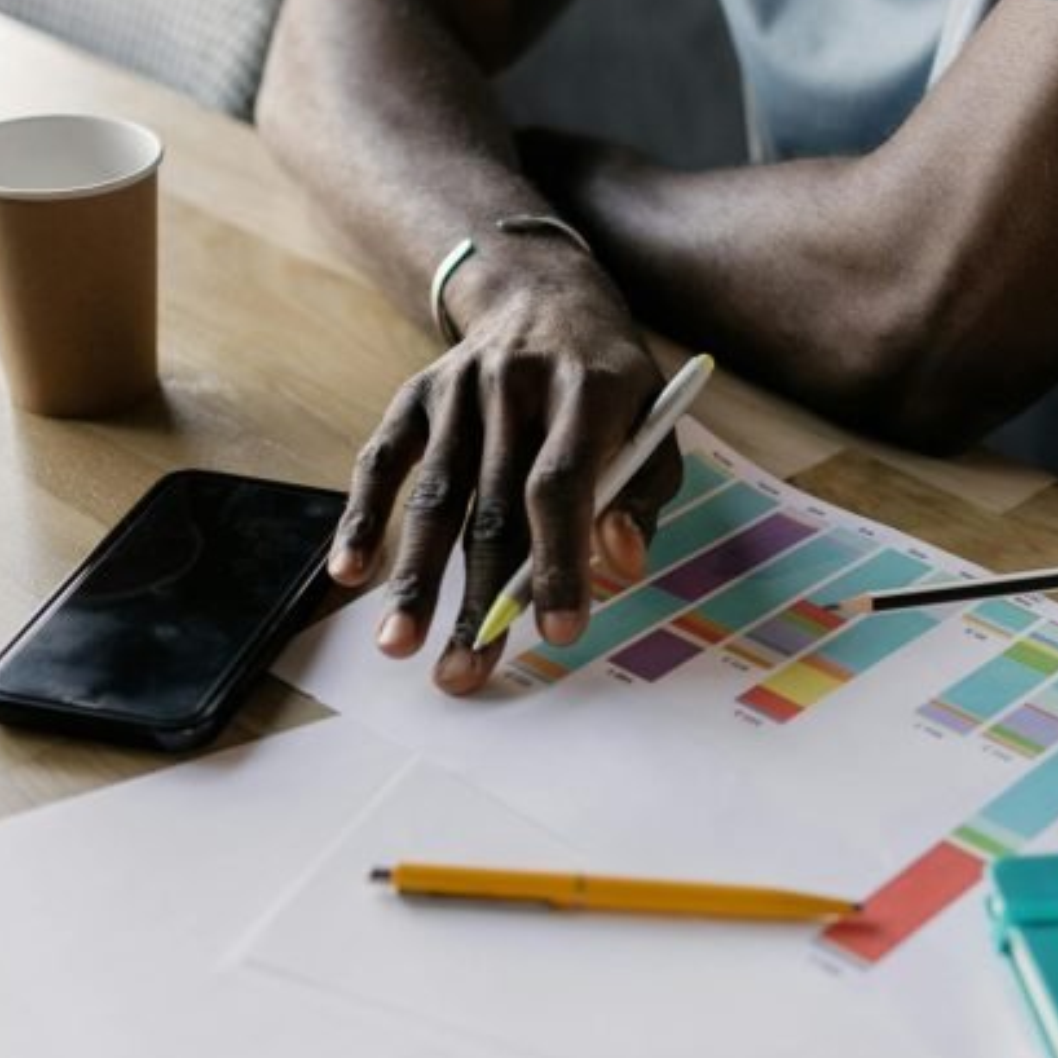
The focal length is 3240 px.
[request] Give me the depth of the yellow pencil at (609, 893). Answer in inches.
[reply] 34.2 inches.
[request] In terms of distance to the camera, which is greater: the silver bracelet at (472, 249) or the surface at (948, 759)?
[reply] The silver bracelet at (472, 249).
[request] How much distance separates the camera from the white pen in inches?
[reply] 40.1 inches.
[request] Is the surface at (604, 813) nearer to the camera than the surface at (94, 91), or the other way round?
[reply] The surface at (604, 813).
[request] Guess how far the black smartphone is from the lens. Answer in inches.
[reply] 38.4 inches.
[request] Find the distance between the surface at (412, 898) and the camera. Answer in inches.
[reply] 34.2 inches.
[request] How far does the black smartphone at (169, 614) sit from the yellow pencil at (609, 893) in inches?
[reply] 7.5 inches.
